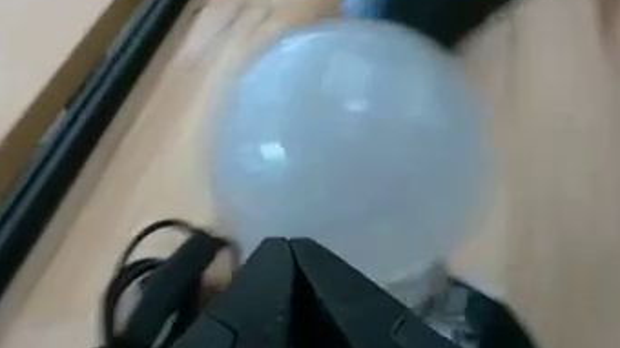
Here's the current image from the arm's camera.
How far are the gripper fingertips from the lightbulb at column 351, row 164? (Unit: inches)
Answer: 1 in.
